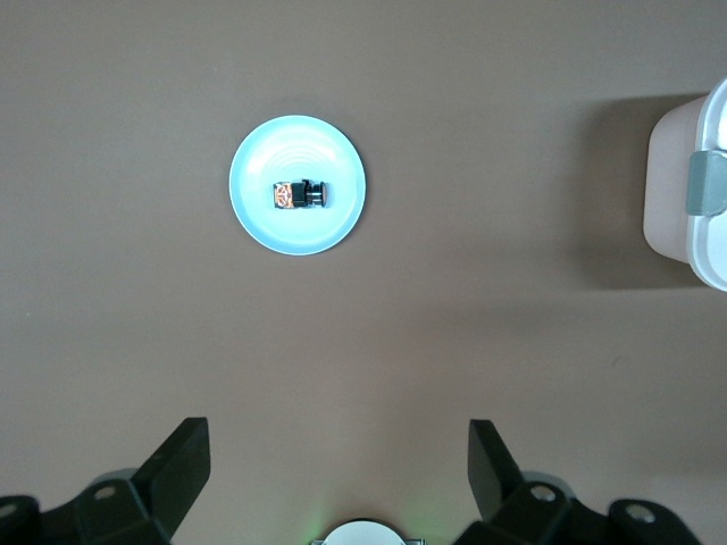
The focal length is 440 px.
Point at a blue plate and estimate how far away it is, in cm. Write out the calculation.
Location: (291, 148)
Edge pixels: (297, 116), (297, 254)
Apparent size = 254 - 116 = 138 px
Actual size ≈ 18.5 cm
Depth = focal length * actual size / apparent size = 440 * 18.5 / 138 = 59.0 cm
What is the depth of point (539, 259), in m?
0.620
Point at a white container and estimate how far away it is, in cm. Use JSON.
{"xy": [685, 216], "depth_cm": 48.3}
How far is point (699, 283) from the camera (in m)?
0.619
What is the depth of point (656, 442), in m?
0.670
